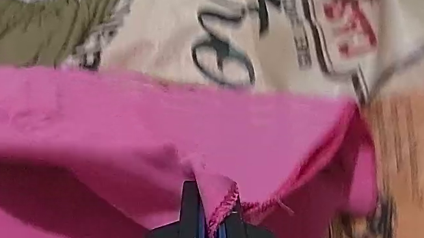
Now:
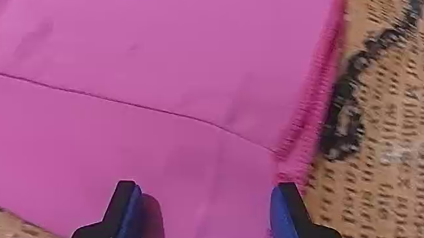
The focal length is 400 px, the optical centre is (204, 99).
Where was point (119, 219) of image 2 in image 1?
on the gripper
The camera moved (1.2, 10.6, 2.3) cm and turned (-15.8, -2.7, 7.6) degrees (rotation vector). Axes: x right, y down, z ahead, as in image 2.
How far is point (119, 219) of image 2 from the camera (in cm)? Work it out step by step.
In image 1: it moves with the camera, so can't triangulate
Estimated depth ≈ 9.6 cm
